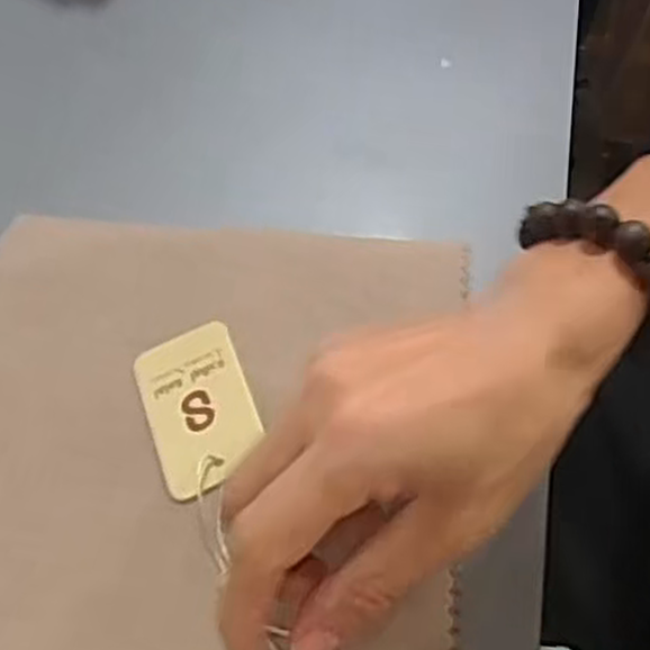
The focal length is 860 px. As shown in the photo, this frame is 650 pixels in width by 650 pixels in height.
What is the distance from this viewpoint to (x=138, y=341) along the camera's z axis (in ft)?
1.263

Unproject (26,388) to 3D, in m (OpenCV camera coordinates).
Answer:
(-0.118, 0.021, 0.383)

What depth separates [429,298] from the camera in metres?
0.375

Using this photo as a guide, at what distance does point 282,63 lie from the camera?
541 mm

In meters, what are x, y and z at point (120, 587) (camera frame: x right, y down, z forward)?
(-0.071, 0.091, 0.353)

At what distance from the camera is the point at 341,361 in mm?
282

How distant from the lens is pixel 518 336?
11.31 inches

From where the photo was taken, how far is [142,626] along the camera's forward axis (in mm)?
348

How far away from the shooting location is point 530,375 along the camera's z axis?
11.01 inches

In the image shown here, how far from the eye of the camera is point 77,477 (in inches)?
14.47

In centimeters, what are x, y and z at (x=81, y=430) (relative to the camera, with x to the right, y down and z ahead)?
(-9.3, 3.7, 37.4)

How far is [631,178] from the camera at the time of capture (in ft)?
1.038
